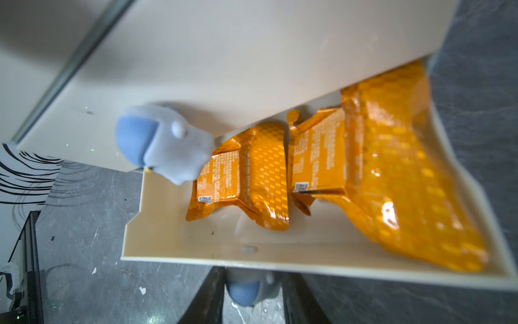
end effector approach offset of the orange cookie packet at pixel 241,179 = 3.0 centimeters.
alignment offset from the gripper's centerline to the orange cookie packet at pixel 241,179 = Left by 0.8 centimeters, up by 3.0 centimeters.
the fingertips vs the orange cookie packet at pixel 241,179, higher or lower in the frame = Lower.
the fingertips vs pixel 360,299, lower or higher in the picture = Higher.
